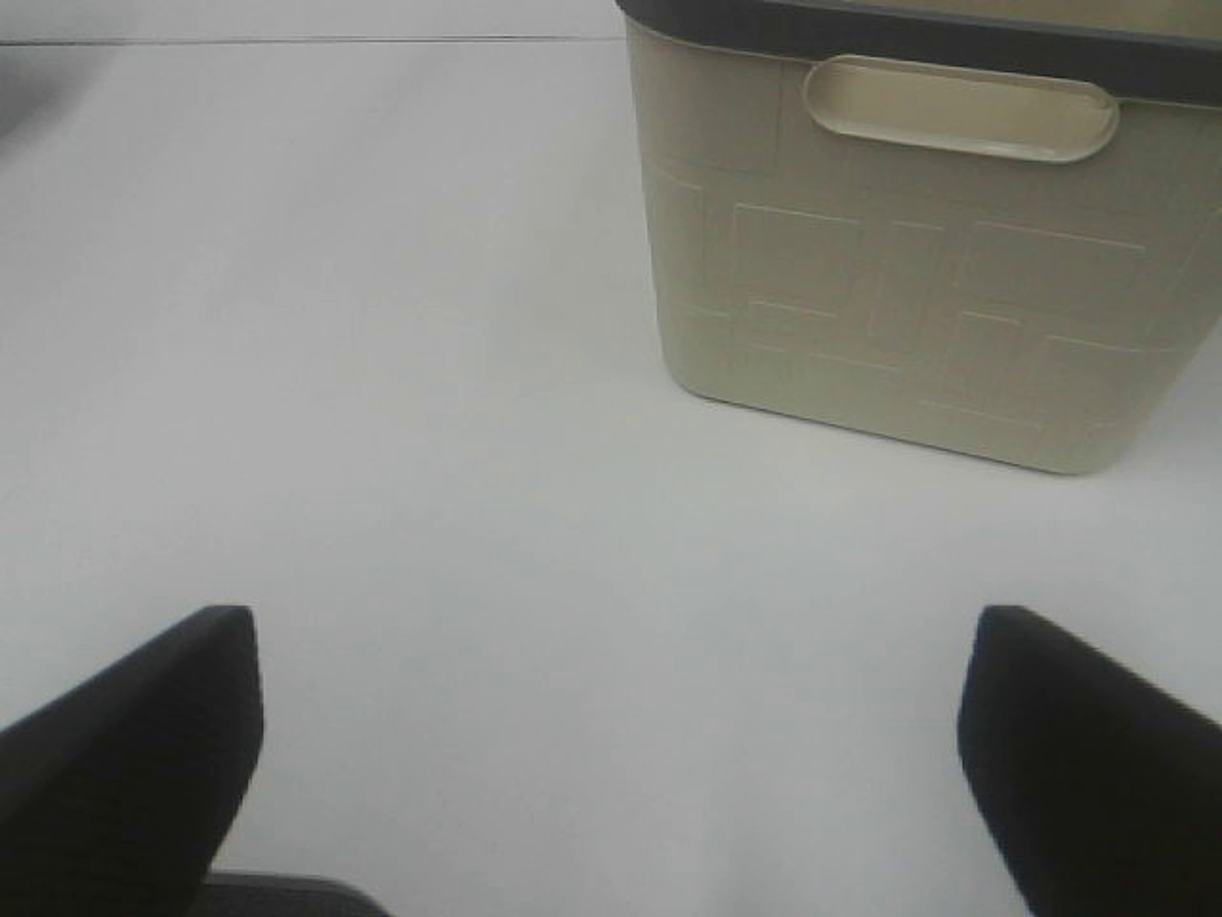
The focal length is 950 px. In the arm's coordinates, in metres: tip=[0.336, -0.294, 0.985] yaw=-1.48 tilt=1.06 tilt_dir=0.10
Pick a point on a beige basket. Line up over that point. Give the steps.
Beige basket: pixel (898, 268)
Going straight down, the gripper lands: below the image
Offset right in the image ~ 0.110 m
Offset up in the image ~ 0.219 m
Image right, in the arm's axes = (cos(yaw), sin(yaw)) = (cos(-1.48), sin(-1.48)) = (0.091, -0.996)
Image up, in the arm's axes = (-sin(yaw), cos(yaw)) = (0.996, 0.091)
Move = offset right * image right + offset up * image up = 0.110 * (0.091, -0.996) + 0.219 * (0.996, 0.091) = (0.228, -0.090) m
Target = tip + move = (0.336, -0.294) + (0.228, -0.090) = (0.564, -0.384) m
Length of the move = sqrt(0.228**2 + (-0.090)**2) = 0.245 m
Lined up before the move (within 0.02 m)? 0.245 >= 0.02, so no
